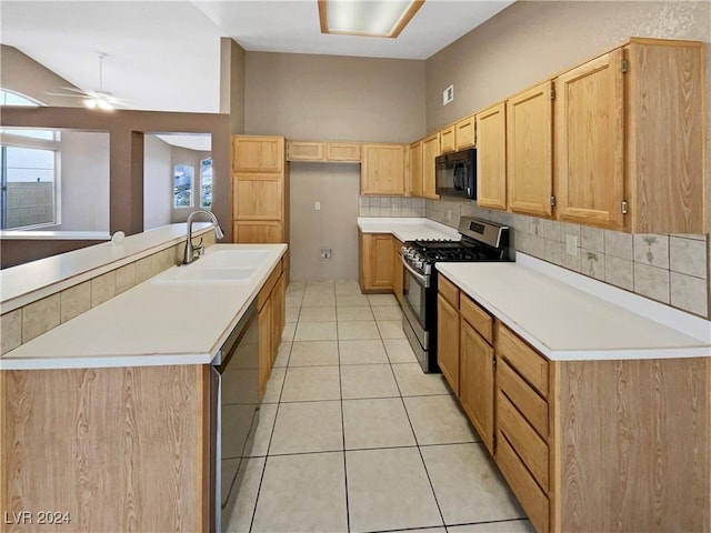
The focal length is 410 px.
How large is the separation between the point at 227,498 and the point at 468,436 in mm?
1391

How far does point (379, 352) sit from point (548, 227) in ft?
5.74

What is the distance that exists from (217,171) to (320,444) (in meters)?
3.88

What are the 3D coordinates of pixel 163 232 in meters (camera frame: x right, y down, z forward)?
(-1.39, -0.25, 2.96)

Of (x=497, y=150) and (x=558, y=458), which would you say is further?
(x=497, y=150)

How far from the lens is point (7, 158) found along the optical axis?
21.9ft

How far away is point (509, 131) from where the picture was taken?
2557 mm

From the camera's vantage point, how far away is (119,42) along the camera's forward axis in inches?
202

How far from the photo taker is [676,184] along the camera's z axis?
1.54m

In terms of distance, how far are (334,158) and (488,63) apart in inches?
97.1

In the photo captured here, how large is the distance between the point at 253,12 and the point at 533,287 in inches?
157

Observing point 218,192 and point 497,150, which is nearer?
point 497,150

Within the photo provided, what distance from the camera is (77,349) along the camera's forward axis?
131 centimetres

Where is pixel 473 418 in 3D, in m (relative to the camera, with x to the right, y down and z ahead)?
(0.66, 0.84, 2.27)

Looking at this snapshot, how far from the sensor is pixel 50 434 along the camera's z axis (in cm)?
128

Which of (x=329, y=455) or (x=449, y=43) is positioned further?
(x=449, y=43)

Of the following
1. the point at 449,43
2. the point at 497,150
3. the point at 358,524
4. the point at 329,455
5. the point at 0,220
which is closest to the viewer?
the point at 358,524

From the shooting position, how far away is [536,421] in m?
1.57

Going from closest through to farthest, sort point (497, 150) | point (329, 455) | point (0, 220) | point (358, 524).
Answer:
point (358, 524)
point (329, 455)
point (497, 150)
point (0, 220)

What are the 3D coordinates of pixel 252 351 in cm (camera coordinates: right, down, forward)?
(-53, 44, 211)

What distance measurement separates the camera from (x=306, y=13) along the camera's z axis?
432cm

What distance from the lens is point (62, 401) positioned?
1.28 m

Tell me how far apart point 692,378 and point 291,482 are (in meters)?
1.74
